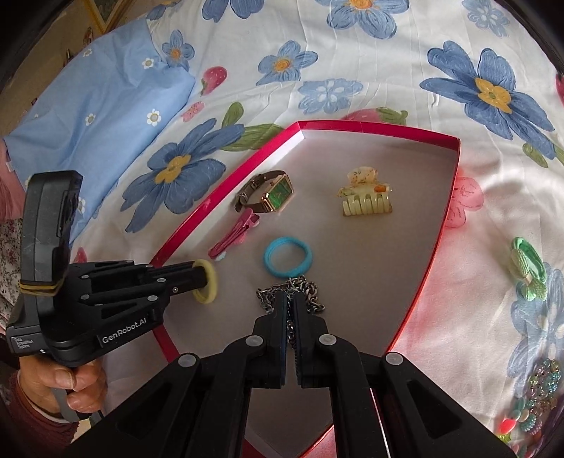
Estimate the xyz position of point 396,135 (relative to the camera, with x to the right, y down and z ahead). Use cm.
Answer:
(11.8, -11.4, 19.2)

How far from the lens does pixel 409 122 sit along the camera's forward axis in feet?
0.67

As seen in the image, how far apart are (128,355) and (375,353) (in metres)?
0.21

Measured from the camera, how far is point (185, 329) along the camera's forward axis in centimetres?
15.9

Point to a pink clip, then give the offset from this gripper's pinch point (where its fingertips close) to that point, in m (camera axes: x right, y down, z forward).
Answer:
(233, 236), offset (-0.049, -0.041, 0.064)

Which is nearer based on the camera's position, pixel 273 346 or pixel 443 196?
pixel 273 346

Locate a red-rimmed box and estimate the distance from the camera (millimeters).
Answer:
(226, 197), 235 millimeters

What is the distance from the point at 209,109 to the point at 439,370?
58.2 centimetres

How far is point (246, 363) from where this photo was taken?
2.58 inches

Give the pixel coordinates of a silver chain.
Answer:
(300, 289)

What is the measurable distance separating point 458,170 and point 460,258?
0.315 feet

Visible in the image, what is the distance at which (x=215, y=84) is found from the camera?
1.516ft

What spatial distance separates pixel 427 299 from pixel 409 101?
0.893 ft

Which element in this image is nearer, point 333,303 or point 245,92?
point 333,303

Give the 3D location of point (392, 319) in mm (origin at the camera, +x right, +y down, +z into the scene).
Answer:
(63, 46, 112)

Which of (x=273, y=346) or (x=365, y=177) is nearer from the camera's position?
(x=273, y=346)

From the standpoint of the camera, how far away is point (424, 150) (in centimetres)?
17.3

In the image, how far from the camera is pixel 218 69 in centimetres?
43.9

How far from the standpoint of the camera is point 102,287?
12.7 centimetres

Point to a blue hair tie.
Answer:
[287,261]

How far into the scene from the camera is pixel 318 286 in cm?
14.5

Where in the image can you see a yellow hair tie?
[211,283]

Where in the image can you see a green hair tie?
(527,271)
